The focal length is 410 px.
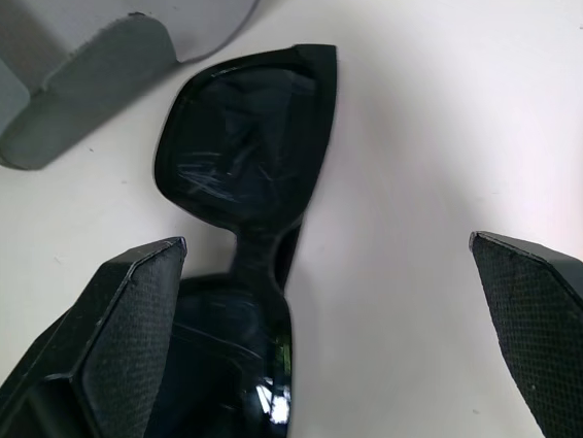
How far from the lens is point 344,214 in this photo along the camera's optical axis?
0.136 metres

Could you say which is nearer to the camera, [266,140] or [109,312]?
[109,312]

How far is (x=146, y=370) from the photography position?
75 millimetres

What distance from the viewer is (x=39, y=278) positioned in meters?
0.115

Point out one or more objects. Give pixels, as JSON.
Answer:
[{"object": "glasses", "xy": [245, 180]}]

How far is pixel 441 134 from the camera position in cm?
15.1

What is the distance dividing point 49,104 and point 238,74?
53 millimetres

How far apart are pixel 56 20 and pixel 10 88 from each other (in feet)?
0.140

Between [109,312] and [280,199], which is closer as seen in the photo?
[109,312]

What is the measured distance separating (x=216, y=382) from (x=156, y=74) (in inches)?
3.81

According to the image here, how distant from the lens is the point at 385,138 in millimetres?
145

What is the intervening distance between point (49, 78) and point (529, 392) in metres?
0.128

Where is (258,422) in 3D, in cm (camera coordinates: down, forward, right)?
(5.0, 10.0, -0.8)

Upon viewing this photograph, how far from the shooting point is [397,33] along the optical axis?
0.520ft

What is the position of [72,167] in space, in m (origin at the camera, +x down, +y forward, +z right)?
(-0.016, 0.123, -0.067)

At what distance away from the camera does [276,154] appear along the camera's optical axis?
0.121 meters

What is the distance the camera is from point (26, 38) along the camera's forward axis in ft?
0.404
